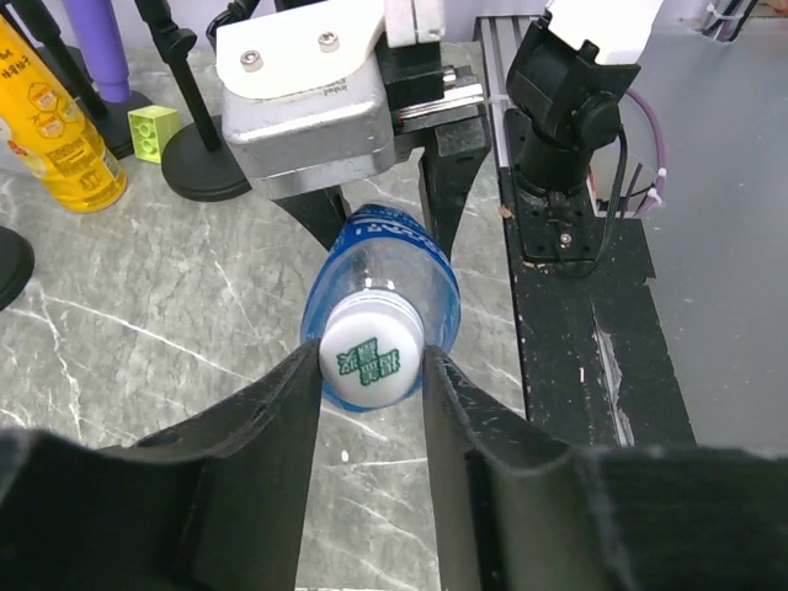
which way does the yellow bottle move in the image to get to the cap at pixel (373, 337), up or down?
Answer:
Down
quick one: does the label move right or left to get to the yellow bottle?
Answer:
Left
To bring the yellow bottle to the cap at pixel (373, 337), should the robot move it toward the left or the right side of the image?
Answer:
Right
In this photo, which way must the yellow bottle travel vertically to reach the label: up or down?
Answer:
Down
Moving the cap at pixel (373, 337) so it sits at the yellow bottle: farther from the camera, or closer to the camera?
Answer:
Farther
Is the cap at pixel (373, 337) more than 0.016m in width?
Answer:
Yes
